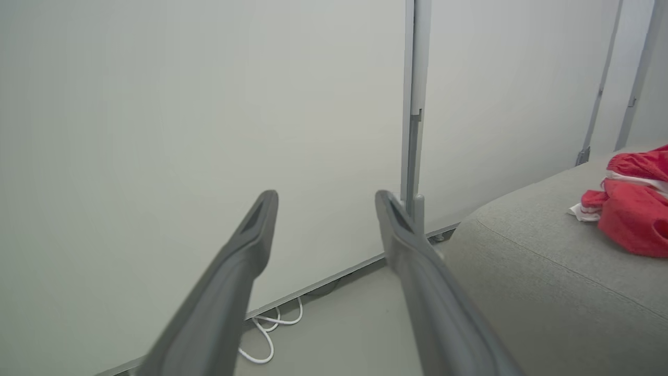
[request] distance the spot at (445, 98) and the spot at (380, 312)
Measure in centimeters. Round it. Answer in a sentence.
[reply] A straight line from the spot at (445, 98) to the spot at (380, 312) would be 63 centimeters long.
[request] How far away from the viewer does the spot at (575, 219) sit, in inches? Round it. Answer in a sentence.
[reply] From where the picture was taken, the spot at (575, 219) is about 16 inches away.
